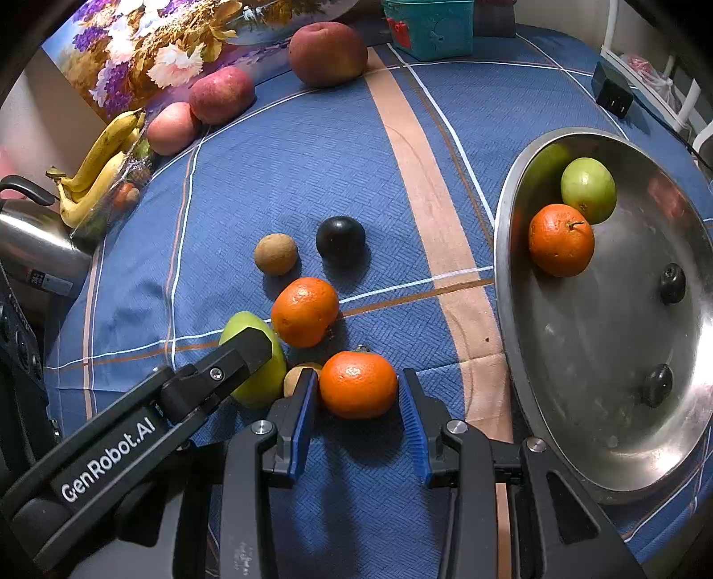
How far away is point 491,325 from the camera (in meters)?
0.129

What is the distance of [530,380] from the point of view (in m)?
0.095

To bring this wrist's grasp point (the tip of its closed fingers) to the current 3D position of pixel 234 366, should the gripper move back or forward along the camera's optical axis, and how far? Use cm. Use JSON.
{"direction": "back", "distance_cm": 2.8}

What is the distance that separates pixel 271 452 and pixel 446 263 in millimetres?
123

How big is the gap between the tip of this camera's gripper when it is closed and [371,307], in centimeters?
4.1

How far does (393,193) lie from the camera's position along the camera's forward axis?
15.7cm

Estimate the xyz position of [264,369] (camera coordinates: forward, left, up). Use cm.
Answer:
(12.7, 4.5, -3.1)

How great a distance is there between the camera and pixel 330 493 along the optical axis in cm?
12.9

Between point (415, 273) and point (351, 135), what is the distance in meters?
0.121

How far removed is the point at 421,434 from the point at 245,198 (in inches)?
7.88

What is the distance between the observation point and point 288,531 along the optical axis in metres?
0.127

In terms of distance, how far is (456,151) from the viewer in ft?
0.502

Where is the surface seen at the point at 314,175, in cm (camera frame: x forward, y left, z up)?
(17.6, 2.9, 9.2)

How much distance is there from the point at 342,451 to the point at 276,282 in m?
0.108

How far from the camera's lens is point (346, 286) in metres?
0.153

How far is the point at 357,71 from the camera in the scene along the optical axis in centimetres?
18.8

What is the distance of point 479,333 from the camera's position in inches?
5.10

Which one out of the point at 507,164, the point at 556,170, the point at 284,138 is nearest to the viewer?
the point at 556,170

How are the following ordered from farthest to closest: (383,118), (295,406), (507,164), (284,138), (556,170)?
(284,138), (383,118), (507,164), (556,170), (295,406)

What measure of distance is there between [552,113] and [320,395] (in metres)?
0.280

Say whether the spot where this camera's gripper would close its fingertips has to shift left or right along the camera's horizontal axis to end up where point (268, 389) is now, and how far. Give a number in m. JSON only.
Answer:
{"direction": "left", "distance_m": 0.045}

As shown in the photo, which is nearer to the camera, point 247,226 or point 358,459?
point 358,459

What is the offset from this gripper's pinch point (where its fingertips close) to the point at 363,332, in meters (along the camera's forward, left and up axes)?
(0.016, -0.003, 0.023)

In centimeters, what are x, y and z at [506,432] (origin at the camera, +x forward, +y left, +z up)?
(11.5, -7.8, -6.5)

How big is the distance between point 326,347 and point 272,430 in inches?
3.00

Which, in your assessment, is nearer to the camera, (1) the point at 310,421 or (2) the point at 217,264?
(1) the point at 310,421

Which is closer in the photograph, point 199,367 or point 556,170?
point 199,367
